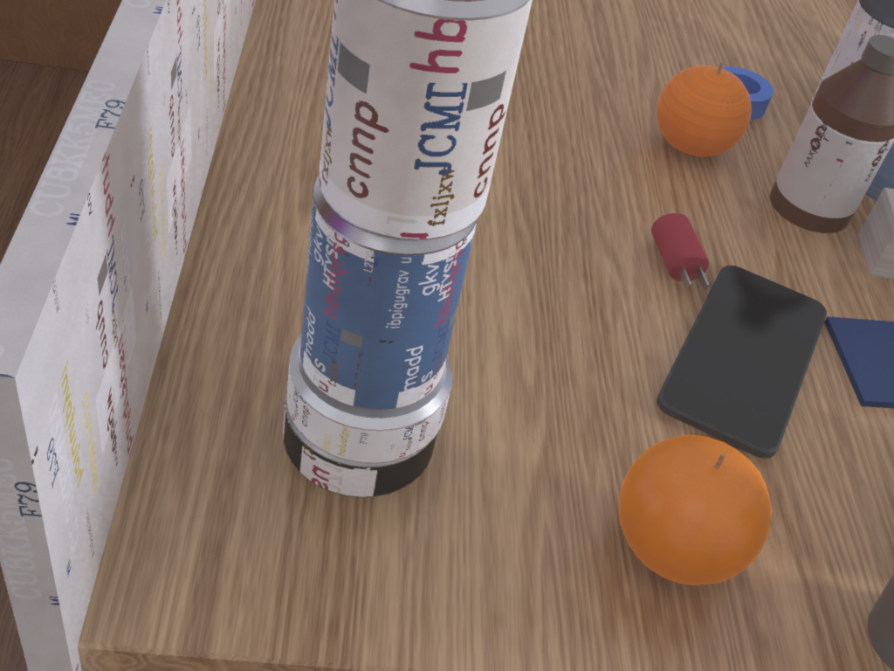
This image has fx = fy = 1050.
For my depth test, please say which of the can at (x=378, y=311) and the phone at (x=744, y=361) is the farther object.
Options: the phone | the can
the phone
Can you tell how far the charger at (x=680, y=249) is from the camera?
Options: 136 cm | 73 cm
73 cm
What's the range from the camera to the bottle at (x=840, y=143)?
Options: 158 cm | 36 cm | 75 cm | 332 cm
75 cm
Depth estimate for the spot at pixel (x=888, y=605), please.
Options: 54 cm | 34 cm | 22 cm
54 cm
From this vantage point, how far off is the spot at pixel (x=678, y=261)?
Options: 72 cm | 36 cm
72 cm
